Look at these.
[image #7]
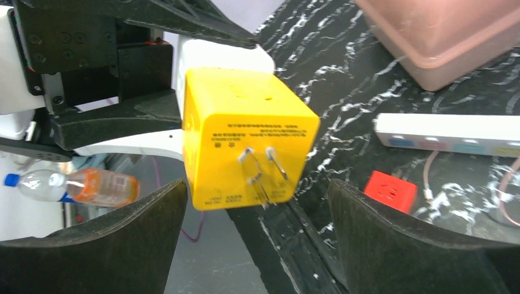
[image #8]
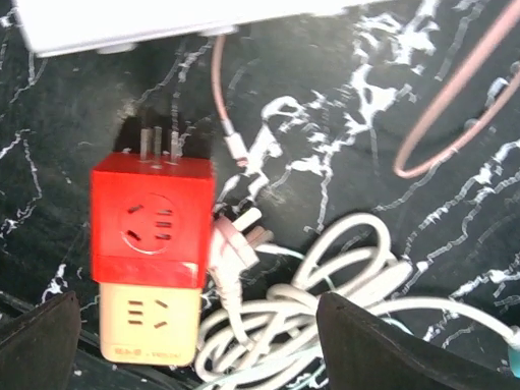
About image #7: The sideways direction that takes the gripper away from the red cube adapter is left.
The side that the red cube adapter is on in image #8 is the left.
